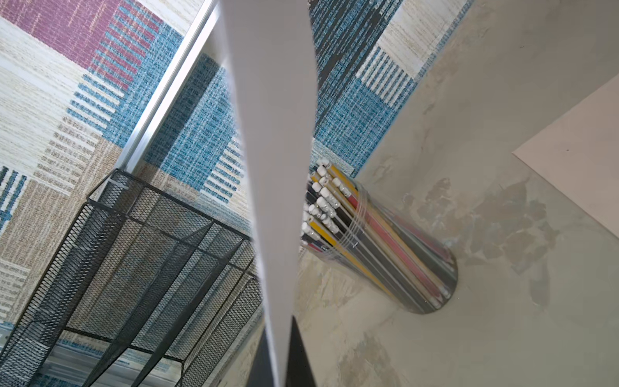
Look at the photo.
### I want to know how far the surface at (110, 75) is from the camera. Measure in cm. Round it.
39

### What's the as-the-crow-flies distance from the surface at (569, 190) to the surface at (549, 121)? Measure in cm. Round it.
8

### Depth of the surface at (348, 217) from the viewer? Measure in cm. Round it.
24

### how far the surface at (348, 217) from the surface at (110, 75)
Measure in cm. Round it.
44

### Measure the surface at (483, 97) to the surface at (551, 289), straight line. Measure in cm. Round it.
25

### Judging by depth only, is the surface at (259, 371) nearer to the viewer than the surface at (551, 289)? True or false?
True.

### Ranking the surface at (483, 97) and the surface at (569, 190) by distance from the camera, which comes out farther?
surface at (483, 97)

